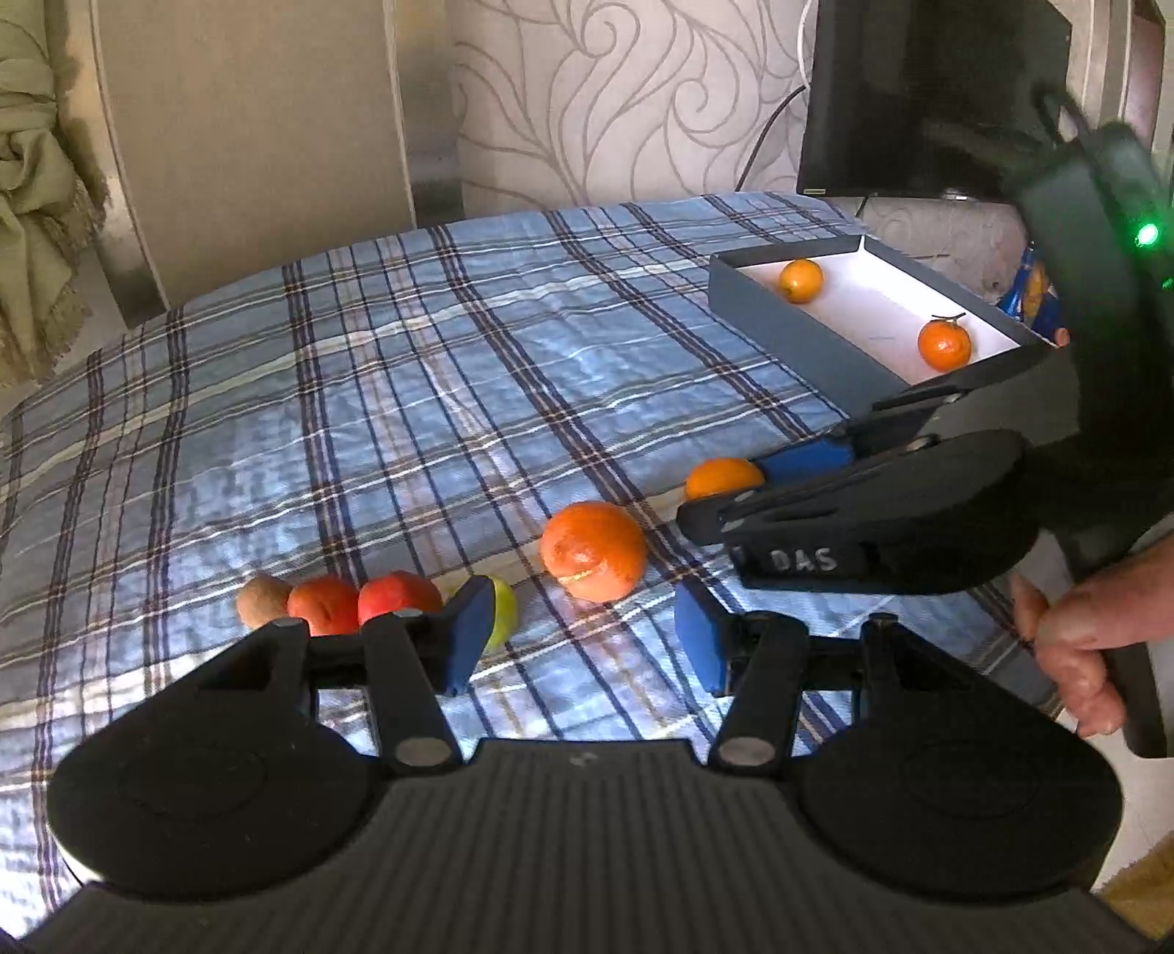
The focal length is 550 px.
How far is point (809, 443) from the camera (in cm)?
20.4
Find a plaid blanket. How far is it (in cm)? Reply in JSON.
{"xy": [360, 412], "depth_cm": 29.3}
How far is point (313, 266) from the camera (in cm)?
37.4
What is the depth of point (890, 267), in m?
0.381
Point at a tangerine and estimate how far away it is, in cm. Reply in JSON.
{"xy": [593, 548], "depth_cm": 18.9}
